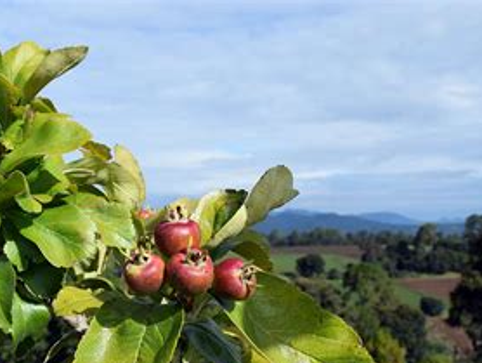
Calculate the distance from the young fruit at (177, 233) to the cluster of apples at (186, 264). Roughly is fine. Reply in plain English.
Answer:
Close to 2 cm.
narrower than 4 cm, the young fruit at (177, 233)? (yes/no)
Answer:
yes
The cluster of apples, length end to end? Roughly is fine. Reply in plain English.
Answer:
Maybe 6 cm.
